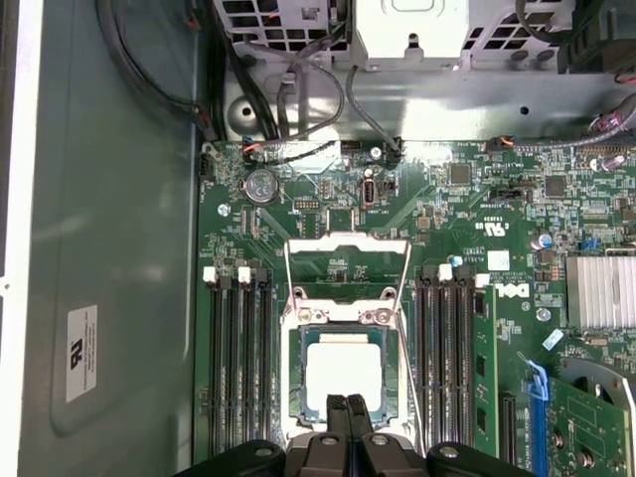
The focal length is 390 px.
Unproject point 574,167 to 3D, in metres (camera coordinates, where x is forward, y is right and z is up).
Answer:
(0.240, 0.158, 0.047)

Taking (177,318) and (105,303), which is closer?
(105,303)

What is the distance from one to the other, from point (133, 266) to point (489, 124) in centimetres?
22.9

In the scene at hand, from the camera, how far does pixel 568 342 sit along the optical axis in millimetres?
233

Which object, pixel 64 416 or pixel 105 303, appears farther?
pixel 105 303

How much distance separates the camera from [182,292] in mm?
228

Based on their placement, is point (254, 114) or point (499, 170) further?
point (254, 114)

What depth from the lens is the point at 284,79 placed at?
26.1cm

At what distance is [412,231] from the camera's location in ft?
0.789

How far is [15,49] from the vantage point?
0.345 ft

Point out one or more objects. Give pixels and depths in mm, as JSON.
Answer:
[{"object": "cpu cover", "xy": [346, 242], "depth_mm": 238}]

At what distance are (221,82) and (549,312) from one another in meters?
0.254

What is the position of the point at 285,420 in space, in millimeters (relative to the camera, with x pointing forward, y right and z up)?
(232, -19, -105)

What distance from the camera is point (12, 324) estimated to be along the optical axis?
96 mm

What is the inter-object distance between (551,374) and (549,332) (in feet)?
0.081

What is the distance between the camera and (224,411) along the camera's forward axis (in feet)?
0.768

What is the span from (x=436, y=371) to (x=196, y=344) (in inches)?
5.71

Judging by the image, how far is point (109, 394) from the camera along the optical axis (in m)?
0.152
